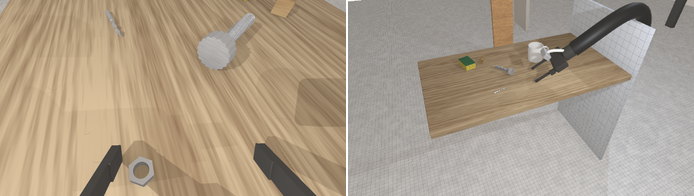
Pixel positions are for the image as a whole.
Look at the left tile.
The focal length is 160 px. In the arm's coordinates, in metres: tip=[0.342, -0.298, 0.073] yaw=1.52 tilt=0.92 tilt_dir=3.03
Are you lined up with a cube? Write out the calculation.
Cube: at (282, 7)
Spot straight below the gripper: (185, 157)
Gap right in the image ~ 0.172 m
Gap up in the image ~ 0.240 m
Image right, in the arm's axes = (cos(yaw), sin(yaw)) = (cos(1.52), sin(1.52)) = (0.051, 0.999)
Image up, in the arm's axes = (-sin(yaw), cos(yaw)) = (-0.999, 0.051)
Move = gap right * image right + gap up * image up = 0.172 * (0.051, 0.999) + 0.240 * (-0.999, 0.051) = (-0.231, 0.184) m
Goal = tip + move = (0.342, -0.298) + (-0.231, 0.184) = (0.111, -0.114) m
Distance to move = sqrt((-0.231)**2 + 0.184**2) = 0.295 m
Lined up (within 0.02 m)? 0.295 >= 0.02, so no
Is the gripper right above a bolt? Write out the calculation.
Bolt: at (222, 44)
Spot straight below the gripper: (185, 157)
Gap right in the image ~ 0.037 m
Gap up in the image ~ 0.098 m
Image right, in the arm's axes = (cos(yaw), sin(yaw)) = (cos(1.52), sin(1.52)) = (0.051, 0.999)
Image up, in the arm's axes = (-sin(yaw), cos(yaw)) = (-0.999, 0.051)
Move = gap right * image right + gap up * image up = 0.037 * (0.051, 0.999) + 0.098 * (-0.999, 0.051) = (-0.096, 0.042) m
Goal = tip + move = (0.342, -0.298) + (-0.096, 0.042) = (0.246, -0.256) m
Distance to move = sqrt((-0.096)**2 + 0.042**2) = 0.105 m
Lined up (within 0.02 m)? 0.105 >= 0.02, so no
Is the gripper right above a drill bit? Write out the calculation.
Drill bit: at (112, 22)
Spot straight below the gripper: (185, 157)
Gap right in the image ~ -0.090 m
Gap up in the image ~ 0.174 m
Image right, in the arm's axes = (cos(yaw), sin(yaw)) = (cos(1.52), sin(1.52)) = (0.051, 0.999)
Image up, in the arm's axes = (-sin(yaw), cos(yaw)) = (-0.999, 0.051)
Move = gap right * image right + gap up * image up = -0.090 * (0.051, 0.999) + 0.174 * (-0.999, 0.051) = (-0.178, -0.081) m
Goal = tip + move = (0.342, -0.298) + (-0.178, -0.081) = (0.164, -0.379) m
Distance to move = sqrt((-0.178)**2 + (-0.081)**2) = 0.196 m
Lined up (within 0.02 m)? 0.196 >= 0.02, so no
